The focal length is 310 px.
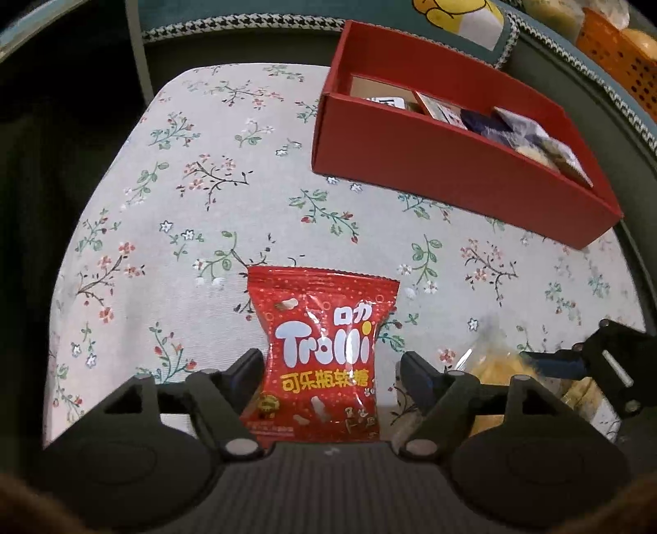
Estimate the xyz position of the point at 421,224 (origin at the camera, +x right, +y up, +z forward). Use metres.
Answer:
(0.066, 0.045, 0.213)

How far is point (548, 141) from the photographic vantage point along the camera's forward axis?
0.212 metres

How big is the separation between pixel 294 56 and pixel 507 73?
1.497 feet

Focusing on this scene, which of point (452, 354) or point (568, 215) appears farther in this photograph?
point (568, 215)

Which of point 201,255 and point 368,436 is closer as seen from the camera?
point 368,436

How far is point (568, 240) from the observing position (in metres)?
0.231

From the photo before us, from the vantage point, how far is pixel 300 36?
15.00 inches

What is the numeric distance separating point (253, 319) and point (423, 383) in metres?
0.100

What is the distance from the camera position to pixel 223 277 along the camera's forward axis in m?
0.175

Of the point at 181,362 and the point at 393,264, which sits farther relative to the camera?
the point at 393,264

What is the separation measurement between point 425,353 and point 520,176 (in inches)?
5.70

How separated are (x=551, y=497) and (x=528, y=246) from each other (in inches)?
9.64

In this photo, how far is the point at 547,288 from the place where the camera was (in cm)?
21.3

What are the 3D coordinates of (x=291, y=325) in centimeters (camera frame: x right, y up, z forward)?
(-1.9, -1.9, 14.8)

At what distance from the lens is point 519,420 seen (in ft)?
0.200

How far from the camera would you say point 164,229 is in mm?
180

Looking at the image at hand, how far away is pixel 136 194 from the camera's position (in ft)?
0.617

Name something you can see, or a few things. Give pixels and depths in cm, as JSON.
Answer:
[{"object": "Trolli packet", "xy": [325, 357], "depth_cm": 14.4}, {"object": "red box", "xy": [452, 164], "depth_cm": 18.7}]
